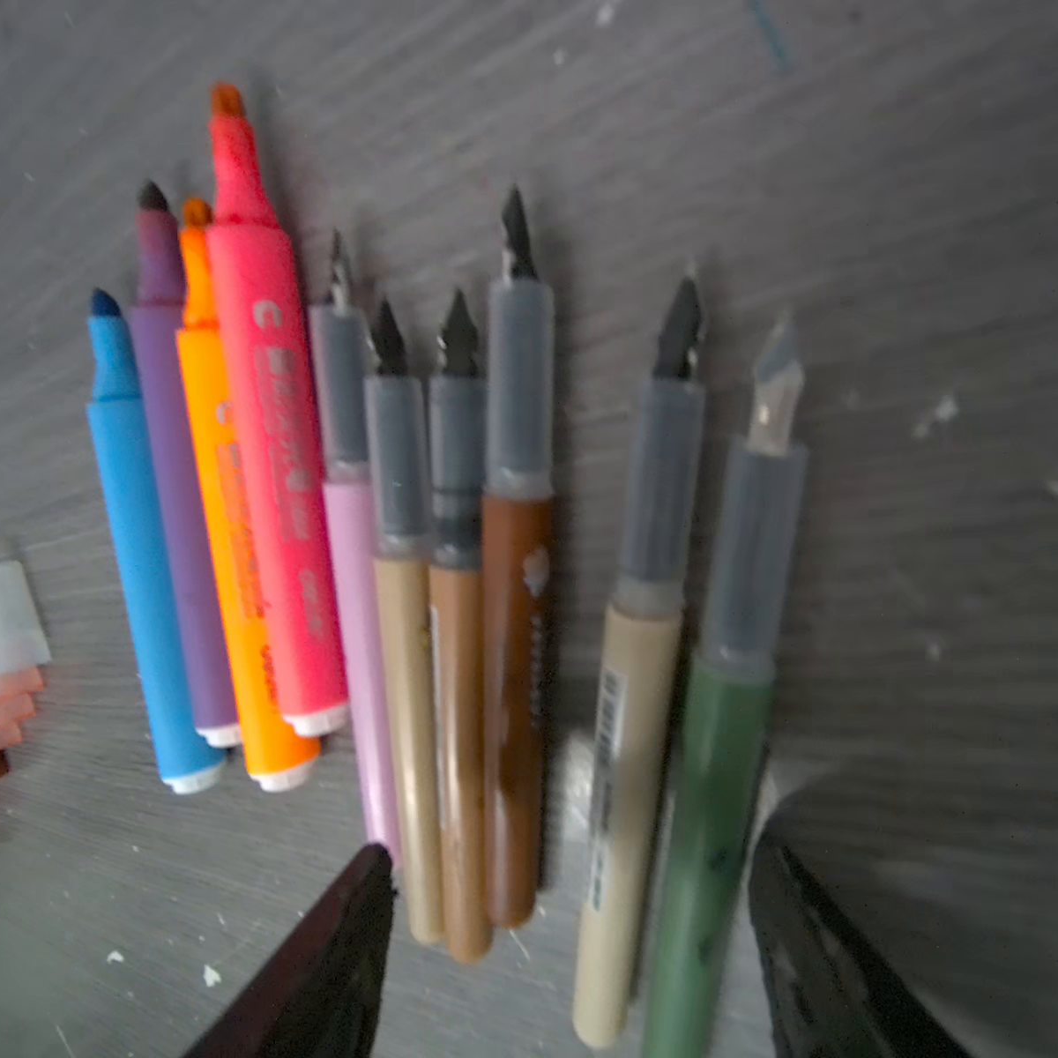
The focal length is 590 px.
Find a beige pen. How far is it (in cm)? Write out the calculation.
Pixel: (394, 391)
Edge pixels: (389, 304), (425, 944)
Size in pixels = √((425 − 389)² + (944 − 304)²) = 641 px
True size ≈ 12.1 cm
Depth = focal length × true size ÷ size in pixels = 590 × 12.1 ÷ 641 = 11.1 cm
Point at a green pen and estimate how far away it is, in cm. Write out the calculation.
Pixel: (729, 699)
Edge pixels: (689, 682), (771, 695)
Size in pixels = √((771 − 689)² + (695 − 682)²) = 83 px
True size ≈ 1.2 cm
Depth = focal length × true size ÷ size in pixels = 590 × 1.2 ÷ 83 = 8.5 cm
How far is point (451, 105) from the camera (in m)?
0.100
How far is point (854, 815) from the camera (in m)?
0.088
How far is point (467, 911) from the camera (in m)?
0.116
